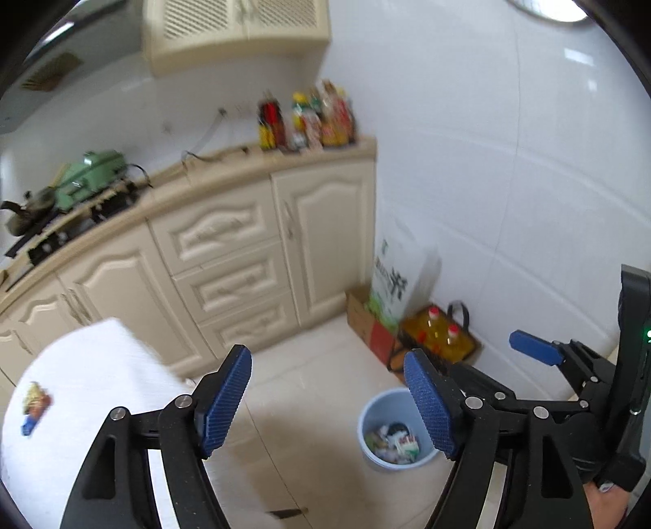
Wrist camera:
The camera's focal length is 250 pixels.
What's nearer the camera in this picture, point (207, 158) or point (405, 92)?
point (405, 92)
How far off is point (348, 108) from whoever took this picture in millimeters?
803
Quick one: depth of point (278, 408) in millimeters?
868
